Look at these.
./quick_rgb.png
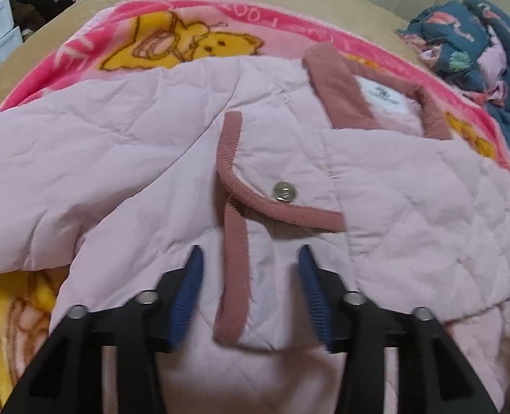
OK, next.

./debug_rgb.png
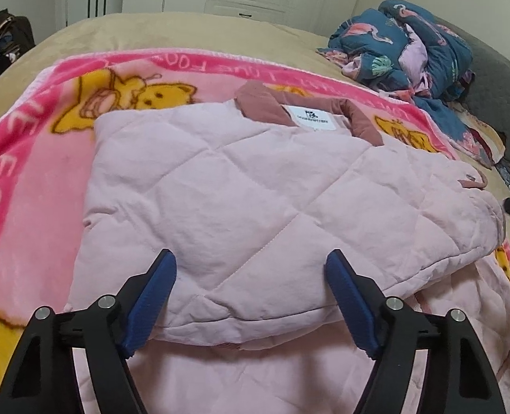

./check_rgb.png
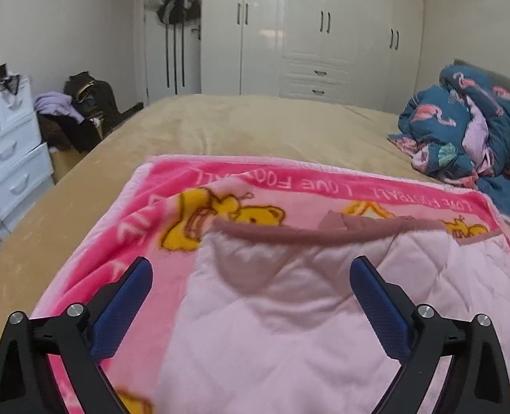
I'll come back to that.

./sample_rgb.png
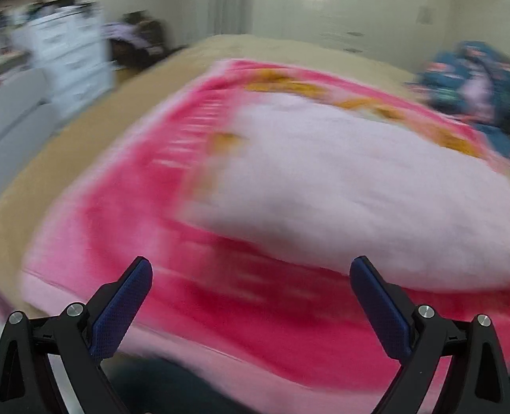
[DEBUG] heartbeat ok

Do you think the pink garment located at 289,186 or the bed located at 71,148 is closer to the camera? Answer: pink garment
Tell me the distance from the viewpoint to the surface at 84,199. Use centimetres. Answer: 26.5
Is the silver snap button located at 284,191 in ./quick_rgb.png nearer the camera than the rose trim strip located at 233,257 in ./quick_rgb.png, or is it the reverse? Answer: rose trim strip
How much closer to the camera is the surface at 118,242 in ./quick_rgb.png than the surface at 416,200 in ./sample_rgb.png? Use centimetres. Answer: 6.5
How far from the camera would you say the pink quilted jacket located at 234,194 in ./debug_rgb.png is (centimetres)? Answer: 14.4
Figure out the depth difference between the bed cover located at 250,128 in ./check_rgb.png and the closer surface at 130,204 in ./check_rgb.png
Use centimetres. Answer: 45.4
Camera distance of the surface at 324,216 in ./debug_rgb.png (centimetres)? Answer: 14.6
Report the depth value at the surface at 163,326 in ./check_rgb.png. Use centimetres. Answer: 26.8
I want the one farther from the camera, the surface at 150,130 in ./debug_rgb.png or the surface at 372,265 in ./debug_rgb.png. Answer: surface at 150,130 in ./debug_rgb.png
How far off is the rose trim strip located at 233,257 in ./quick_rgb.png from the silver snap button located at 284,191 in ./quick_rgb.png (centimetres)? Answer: 4.9
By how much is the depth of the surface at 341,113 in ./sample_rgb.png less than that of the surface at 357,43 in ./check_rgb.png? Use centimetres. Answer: 156.5
